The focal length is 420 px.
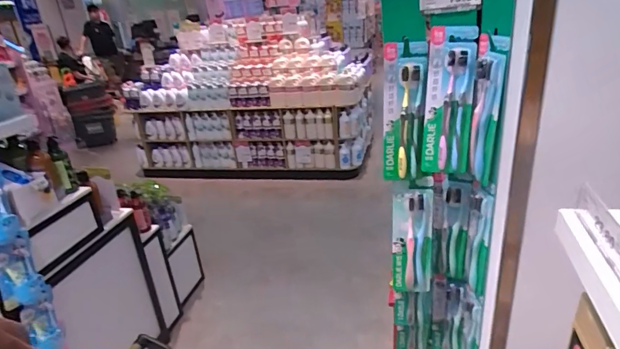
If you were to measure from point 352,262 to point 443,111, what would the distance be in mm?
1846

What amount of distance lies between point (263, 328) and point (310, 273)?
408 millimetres

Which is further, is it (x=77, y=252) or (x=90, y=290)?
(x=90, y=290)

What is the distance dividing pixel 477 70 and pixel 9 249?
1301 millimetres

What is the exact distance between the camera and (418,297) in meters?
0.817

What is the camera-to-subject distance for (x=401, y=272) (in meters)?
0.784

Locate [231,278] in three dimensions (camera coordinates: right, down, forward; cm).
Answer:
(-44.5, 59.3, 236.1)

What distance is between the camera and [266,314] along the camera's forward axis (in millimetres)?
2247

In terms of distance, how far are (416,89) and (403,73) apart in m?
0.033

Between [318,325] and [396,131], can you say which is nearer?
[396,131]

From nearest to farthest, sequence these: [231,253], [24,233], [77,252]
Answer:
[24,233] → [77,252] → [231,253]

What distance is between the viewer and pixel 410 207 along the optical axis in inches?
29.73

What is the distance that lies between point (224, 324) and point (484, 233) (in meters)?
1.768

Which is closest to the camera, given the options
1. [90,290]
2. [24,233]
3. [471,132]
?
[471,132]

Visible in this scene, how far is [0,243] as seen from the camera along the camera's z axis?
1.171 m

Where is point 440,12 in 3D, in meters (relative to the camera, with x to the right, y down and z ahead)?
(0.201, -0.247, 0.661)

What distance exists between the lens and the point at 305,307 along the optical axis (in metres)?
2.265

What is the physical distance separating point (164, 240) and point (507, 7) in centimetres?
180.1

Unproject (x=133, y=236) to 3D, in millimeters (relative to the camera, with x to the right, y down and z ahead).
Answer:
(-781, 278, 1857)

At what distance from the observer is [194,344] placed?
2.069 meters

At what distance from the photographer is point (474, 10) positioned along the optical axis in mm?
646

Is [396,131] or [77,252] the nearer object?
[396,131]

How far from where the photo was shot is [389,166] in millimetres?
729
